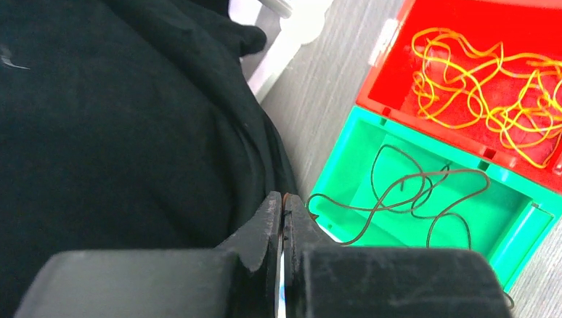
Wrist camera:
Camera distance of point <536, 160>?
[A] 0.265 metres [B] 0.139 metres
[A]
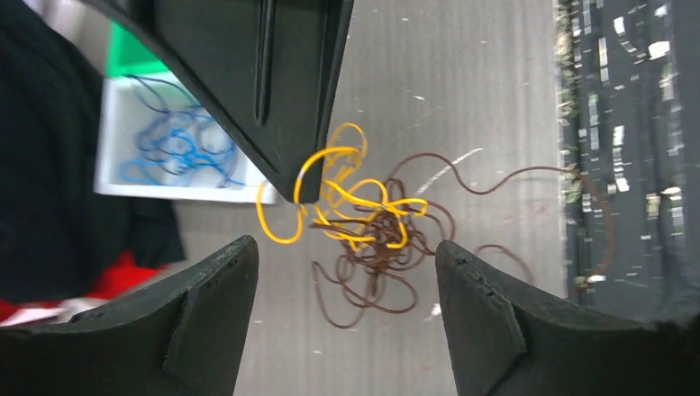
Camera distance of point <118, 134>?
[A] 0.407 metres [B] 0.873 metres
[A]
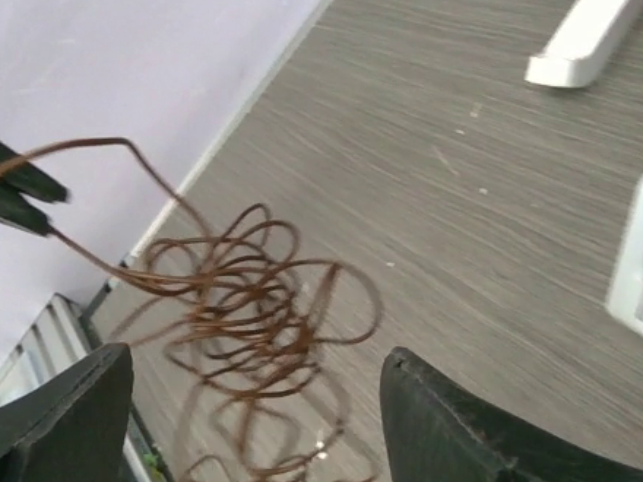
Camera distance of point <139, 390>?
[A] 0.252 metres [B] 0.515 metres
[B]
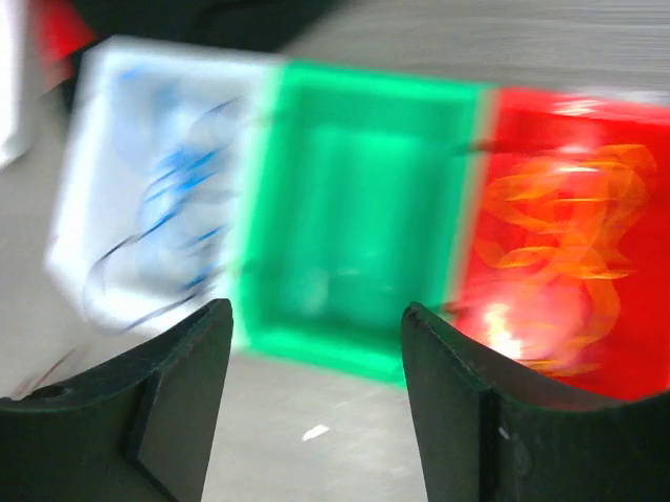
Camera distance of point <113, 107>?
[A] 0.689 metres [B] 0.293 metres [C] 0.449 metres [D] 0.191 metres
[B]
